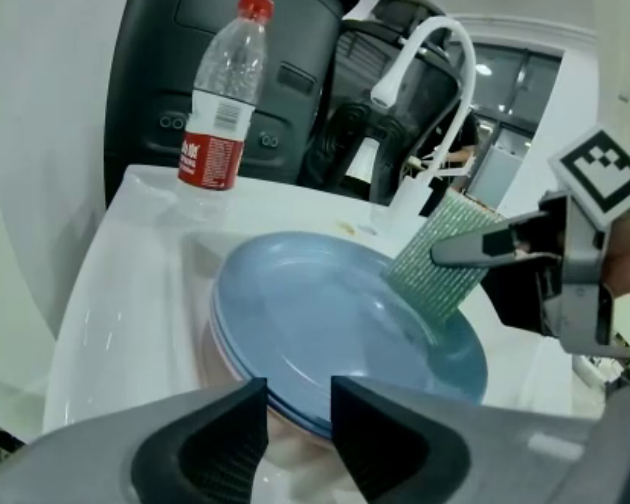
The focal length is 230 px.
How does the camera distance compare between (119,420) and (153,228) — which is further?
(153,228)

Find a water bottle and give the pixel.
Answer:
(223, 93)

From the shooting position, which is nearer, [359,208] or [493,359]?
[493,359]

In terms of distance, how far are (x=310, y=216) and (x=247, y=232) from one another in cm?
12.0

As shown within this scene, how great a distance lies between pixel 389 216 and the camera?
43.2cm

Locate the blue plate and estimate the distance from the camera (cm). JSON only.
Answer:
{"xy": [328, 315], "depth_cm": 17.8}

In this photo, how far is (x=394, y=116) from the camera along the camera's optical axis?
800 mm

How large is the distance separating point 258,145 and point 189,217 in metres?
0.39

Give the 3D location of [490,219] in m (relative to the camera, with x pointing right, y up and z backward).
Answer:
(0.169, 0.033, -0.195)

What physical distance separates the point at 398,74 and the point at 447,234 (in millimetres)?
191

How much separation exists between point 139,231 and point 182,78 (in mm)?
385

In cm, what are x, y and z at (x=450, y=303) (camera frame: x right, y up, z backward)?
(13.1, -4.7, -20.2)

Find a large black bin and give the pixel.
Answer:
[208, 5]

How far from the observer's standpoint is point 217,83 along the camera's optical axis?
0.17 metres

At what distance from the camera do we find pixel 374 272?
27.0 centimetres

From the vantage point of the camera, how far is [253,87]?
192 mm

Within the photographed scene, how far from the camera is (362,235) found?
1.270ft

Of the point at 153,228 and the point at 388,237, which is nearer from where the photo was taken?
the point at 153,228

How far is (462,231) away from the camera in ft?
0.68

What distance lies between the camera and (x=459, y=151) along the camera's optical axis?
5.102 feet

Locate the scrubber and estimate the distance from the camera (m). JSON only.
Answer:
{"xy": [444, 264], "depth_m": 0.201}
